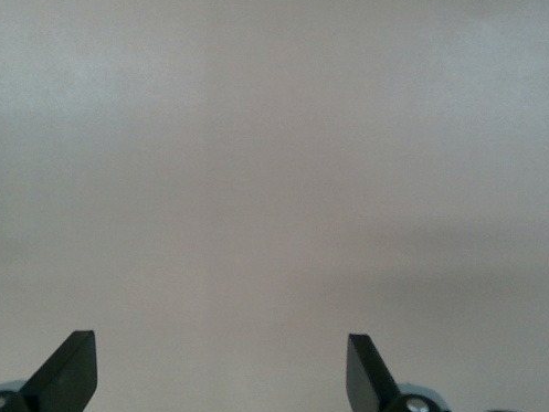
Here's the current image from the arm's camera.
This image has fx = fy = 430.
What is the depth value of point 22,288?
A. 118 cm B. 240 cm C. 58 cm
C. 58 cm

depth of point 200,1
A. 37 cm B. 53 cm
B. 53 cm

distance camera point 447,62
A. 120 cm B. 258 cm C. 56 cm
C. 56 cm

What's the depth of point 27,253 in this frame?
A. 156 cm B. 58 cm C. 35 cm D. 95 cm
B. 58 cm

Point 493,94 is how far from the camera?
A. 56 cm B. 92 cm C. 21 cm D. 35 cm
A. 56 cm

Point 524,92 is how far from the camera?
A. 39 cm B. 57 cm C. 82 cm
B. 57 cm

